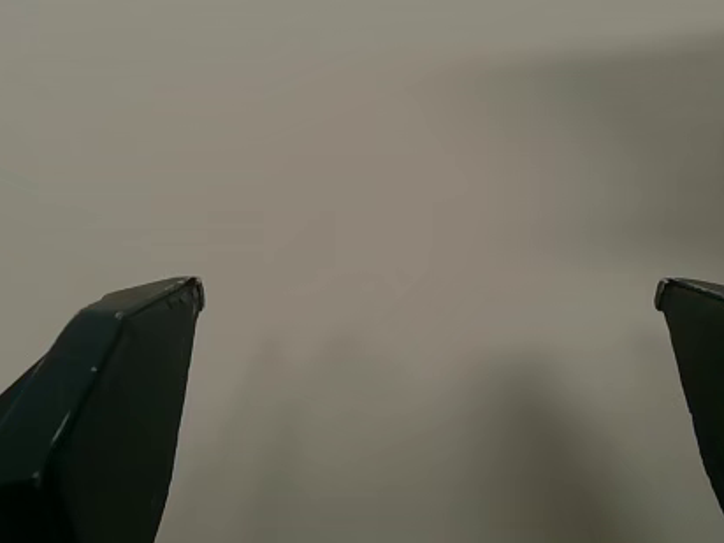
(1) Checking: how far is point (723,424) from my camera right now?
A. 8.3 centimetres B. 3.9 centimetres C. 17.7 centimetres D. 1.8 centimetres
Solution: A
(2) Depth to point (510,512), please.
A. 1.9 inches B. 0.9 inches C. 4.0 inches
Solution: C
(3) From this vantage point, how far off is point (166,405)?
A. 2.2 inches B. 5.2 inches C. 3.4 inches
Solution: C
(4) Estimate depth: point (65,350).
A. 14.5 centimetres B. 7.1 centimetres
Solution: B
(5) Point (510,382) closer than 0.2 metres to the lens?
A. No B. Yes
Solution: B
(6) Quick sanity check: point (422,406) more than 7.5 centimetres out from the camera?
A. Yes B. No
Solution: A
